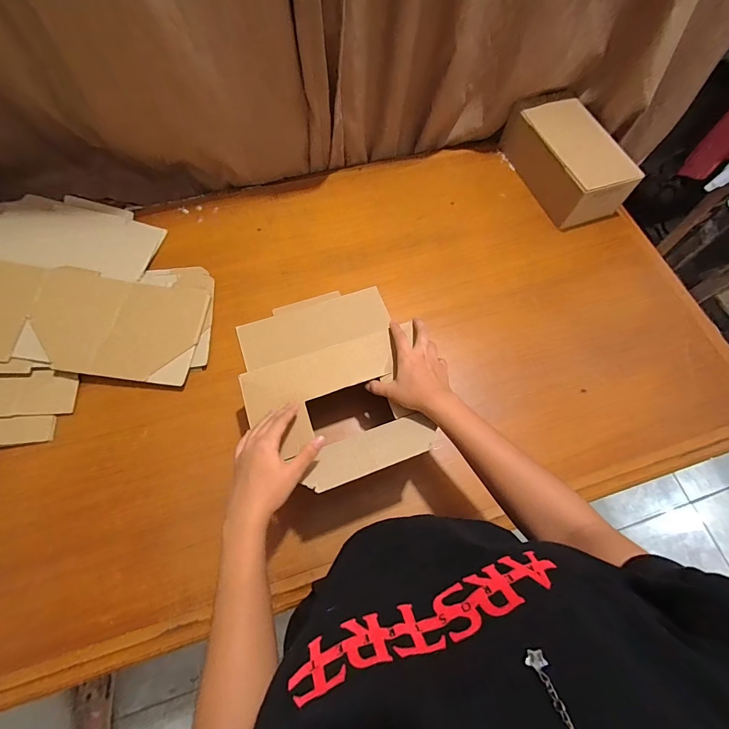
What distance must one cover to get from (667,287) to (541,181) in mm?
319

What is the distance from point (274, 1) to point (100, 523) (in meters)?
0.759

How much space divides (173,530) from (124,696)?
3.020 feet

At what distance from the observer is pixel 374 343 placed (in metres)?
0.559

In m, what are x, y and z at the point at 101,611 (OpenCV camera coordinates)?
(-0.348, 0.327, 0.492)

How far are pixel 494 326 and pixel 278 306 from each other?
39.6 centimetres

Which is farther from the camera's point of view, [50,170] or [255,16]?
[50,170]

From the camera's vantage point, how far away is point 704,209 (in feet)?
2.823

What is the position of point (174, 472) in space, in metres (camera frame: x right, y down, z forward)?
(-0.285, 0.163, 0.559)

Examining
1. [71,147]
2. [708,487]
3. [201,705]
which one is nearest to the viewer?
[201,705]

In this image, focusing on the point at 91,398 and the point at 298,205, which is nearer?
the point at 91,398

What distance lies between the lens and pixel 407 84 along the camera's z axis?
68.4 centimetres

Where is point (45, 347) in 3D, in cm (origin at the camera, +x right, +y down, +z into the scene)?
(-51.2, -2.7, 59.7)

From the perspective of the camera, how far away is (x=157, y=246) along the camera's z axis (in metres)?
0.708

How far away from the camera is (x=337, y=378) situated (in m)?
0.530

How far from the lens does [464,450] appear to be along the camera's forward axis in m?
0.440

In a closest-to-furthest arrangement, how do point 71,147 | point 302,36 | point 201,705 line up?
point 201,705
point 302,36
point 71,147

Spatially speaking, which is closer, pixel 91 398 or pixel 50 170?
pixel 91 398

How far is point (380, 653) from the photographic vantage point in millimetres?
193

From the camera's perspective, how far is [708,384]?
2.083ft

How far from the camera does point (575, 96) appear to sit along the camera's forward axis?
75.4 cm

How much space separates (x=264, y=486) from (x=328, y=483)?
2.97 inches

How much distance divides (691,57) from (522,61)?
28.0 centimetres
